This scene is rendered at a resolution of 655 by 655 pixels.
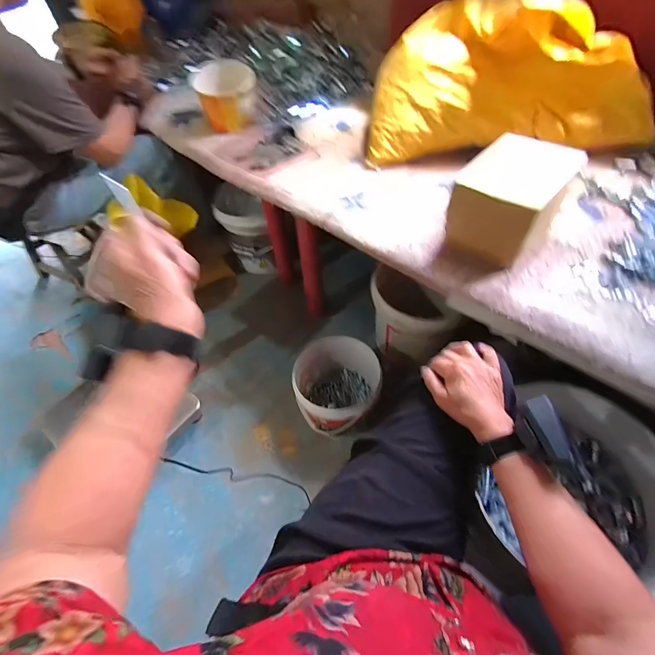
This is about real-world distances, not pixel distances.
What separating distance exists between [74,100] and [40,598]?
1078mm

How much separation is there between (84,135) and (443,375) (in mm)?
1065

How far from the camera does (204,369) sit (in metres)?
1.049

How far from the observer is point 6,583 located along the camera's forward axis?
0.201 m

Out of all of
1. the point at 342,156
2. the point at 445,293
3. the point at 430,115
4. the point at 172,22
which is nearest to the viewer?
the point at 445,293

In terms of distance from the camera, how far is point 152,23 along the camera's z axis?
51.73 inches

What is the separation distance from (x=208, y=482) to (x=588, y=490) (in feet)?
2.659

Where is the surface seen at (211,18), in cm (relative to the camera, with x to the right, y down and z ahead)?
(-41.5, -110.6, 125.4)

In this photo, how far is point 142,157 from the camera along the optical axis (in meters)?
1.004

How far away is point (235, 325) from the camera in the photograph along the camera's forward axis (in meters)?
1.143

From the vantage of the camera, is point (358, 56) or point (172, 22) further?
point (172, 22)

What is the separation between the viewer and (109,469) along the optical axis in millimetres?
266

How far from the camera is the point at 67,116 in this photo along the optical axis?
865mm

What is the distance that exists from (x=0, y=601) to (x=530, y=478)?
1.368 feet

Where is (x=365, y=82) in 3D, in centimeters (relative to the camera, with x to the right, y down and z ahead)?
(11.1, -70.9, 101.4)

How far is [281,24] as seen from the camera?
3.810 feet

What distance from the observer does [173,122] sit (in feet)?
3.195

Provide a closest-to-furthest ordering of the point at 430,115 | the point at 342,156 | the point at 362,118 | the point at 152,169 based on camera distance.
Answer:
1. the point at 430,115
2. the point at 342,156
3. the point at 362,118
4. the point at 152,169

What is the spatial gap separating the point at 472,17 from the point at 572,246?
1.633 ft

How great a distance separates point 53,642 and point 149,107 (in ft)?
4.007

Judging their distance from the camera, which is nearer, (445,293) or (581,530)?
(581,530)

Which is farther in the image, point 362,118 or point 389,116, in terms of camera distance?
point 362,118

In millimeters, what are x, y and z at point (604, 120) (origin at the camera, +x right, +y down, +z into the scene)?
(552, -413, 698)
